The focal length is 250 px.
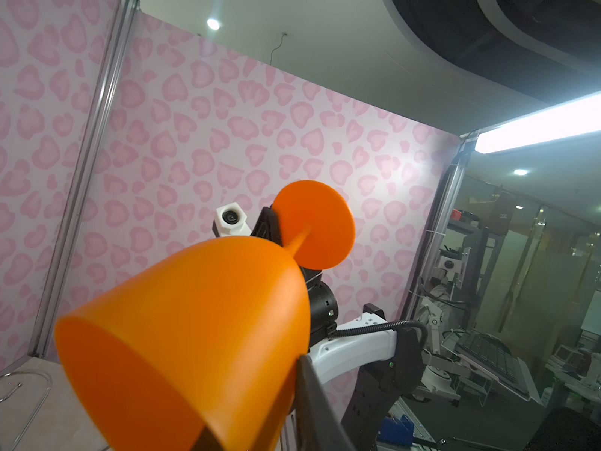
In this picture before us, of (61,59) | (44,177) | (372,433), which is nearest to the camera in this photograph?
(372,433)

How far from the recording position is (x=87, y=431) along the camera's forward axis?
19.35 inches

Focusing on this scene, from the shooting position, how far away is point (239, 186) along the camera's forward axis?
739mm

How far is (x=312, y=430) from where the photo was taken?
0.06 meters

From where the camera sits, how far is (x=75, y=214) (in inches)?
24.49

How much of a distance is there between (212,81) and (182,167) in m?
0.25

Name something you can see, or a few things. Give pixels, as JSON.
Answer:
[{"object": "bowl", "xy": [191, 331]}]

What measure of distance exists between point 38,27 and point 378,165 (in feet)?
2.81

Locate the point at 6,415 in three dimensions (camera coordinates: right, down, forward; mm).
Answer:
(-612, 371, 448)

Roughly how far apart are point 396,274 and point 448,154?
380 mm

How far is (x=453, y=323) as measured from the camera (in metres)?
0.77

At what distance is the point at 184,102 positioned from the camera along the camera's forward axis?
68.7 cm

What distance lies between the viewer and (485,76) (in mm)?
2368

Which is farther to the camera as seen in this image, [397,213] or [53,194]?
[397,213]

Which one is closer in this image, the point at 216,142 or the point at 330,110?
the point at 216,142

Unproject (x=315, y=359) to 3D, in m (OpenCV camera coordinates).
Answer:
(0.018, 0.170, 0.349)

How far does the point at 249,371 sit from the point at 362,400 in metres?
0.48

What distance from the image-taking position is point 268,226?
0.22 metres
